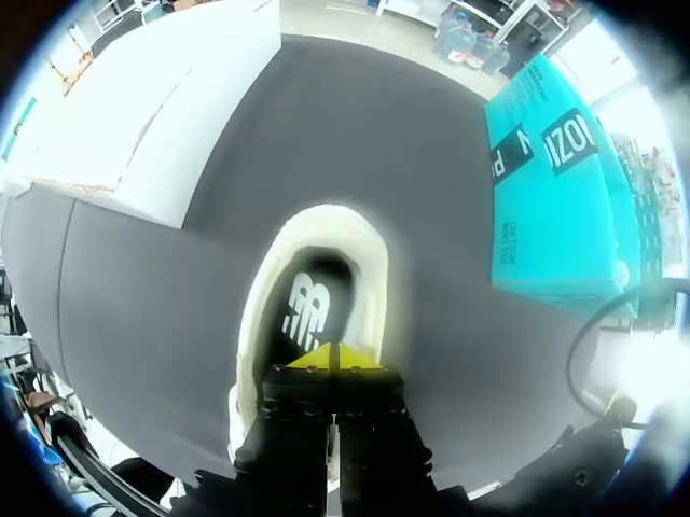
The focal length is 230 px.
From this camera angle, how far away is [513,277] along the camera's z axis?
0.587ft

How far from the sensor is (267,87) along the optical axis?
20.4 centimetres

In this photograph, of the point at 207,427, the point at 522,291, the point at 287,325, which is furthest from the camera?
the point at 522,291

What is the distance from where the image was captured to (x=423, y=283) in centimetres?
20.7

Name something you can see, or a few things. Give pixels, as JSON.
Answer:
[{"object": "shoe", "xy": [323, 225]}]

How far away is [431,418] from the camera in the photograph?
0.20 metres

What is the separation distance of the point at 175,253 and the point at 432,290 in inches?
10.02

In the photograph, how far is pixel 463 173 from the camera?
0.734 ft

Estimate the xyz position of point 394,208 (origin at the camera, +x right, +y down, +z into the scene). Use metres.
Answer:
(0.053, -0.051, 0.209)

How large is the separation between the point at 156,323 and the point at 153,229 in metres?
0.10

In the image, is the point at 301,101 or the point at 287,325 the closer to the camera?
the point at 287,325

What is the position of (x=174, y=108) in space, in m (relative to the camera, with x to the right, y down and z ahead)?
(-0.122, -0.114, 0.107)

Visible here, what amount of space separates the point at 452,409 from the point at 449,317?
0.12m

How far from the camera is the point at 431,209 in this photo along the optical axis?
21.4 cm

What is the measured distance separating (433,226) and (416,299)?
0.247 feet

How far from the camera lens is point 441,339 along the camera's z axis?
8.09 inches

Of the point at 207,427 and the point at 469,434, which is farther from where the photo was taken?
the point at 469,434

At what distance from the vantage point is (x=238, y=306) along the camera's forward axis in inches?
7.28
